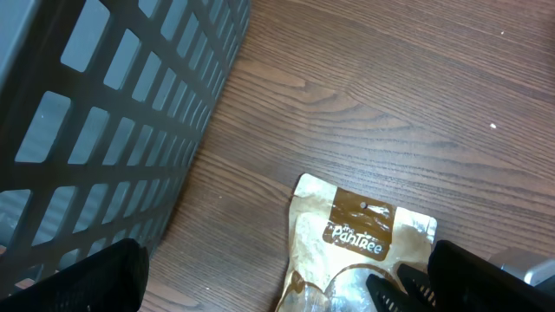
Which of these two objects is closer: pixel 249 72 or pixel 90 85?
pixel 90 85

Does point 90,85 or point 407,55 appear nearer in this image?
point 90,85

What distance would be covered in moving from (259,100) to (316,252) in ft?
0.601

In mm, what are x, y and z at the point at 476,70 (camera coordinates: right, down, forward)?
(234, -102, 329)

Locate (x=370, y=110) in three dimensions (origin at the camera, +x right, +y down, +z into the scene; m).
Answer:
(0.108, -0.055, 0.330)

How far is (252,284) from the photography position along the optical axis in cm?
32.0

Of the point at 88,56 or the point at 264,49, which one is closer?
the point at 88,56

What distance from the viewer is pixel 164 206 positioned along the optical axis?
0.874 ft

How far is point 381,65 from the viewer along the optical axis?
334mm

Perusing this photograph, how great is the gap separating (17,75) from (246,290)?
0.299 m

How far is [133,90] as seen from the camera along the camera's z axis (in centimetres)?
14.2

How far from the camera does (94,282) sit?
0.069 metres

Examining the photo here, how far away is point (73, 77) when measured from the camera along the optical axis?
4.05 inches

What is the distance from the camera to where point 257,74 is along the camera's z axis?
0.338 meters

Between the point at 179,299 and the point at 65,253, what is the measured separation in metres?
0.218

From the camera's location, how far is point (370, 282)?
0.915 ft

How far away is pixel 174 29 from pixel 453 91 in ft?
1.030

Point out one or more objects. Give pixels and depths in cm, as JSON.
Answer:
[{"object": "bag", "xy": [360, 234], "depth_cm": 30.0}]
